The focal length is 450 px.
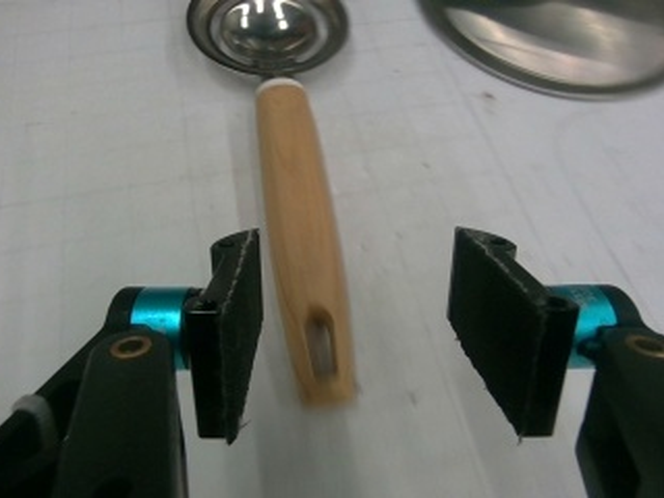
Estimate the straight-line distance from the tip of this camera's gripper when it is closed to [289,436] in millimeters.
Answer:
57

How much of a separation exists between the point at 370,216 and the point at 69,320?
112 millimetres

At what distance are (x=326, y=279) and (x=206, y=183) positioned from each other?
0.068 metres

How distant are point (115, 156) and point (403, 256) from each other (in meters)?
0.121

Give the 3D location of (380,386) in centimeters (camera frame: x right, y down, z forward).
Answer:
(1.5, 4.4, 14.5)

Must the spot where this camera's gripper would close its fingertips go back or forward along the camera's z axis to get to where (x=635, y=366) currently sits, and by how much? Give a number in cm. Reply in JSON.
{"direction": "back", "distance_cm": 5.0}

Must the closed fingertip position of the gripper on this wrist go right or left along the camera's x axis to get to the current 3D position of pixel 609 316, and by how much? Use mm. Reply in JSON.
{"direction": "right", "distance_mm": 39}

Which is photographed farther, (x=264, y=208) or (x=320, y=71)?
(x=320, y=71)

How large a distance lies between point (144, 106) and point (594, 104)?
0.666 ft

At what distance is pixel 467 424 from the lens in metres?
0.141

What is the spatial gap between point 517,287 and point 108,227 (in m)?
0.145

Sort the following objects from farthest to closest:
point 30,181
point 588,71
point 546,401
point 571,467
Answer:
point 588,71 > point 30,181 > point 571,467 > point 546,401

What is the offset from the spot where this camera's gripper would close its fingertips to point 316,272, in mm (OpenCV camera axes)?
(-8, 1, 30)

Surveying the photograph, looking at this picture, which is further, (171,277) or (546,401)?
(171,277)

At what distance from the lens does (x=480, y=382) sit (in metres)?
0.148

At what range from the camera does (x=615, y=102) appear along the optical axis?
8.42 inches

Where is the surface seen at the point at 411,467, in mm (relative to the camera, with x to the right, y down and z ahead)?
(23, 65, 134)

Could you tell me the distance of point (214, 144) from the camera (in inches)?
7.28

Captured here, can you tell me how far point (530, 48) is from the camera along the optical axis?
0.222 m

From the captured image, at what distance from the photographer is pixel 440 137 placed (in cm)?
19.6

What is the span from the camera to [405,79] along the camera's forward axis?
0.211m

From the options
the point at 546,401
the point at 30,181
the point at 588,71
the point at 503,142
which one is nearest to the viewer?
the point at 546,401

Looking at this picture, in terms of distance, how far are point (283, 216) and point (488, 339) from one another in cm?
8.7

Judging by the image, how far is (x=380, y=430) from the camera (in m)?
0.138

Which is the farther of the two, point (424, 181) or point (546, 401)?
point (424, 181)

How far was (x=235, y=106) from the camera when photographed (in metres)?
0.195

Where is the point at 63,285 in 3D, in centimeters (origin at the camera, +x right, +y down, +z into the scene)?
(-9.3, 1.3, 15.1)
